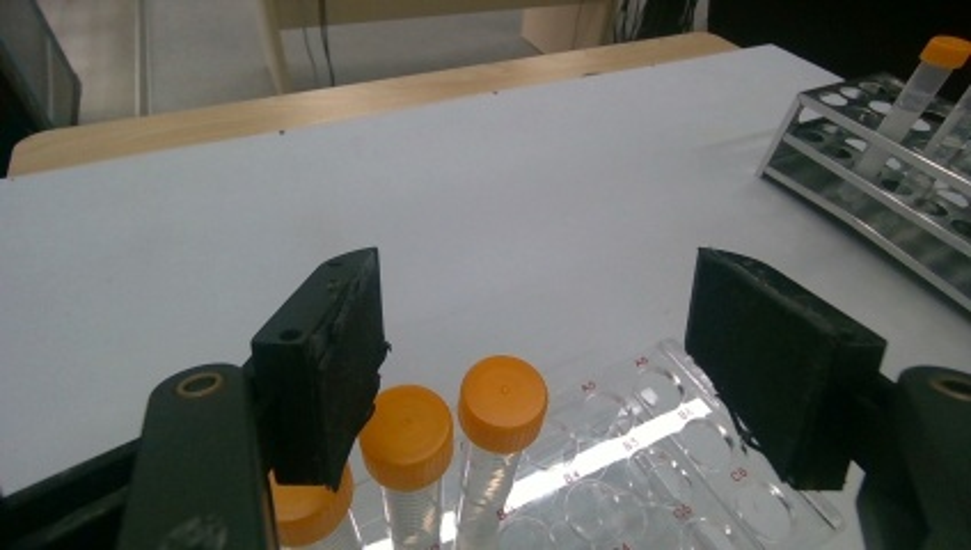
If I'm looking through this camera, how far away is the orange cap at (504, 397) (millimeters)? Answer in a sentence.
Looking through the camera, the orange cap at (504, 397) is about 115 millimeters away.
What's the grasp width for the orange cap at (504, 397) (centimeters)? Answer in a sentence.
The physical width of the orange cap at (504, 397) comes out to 2.0 centimeters.
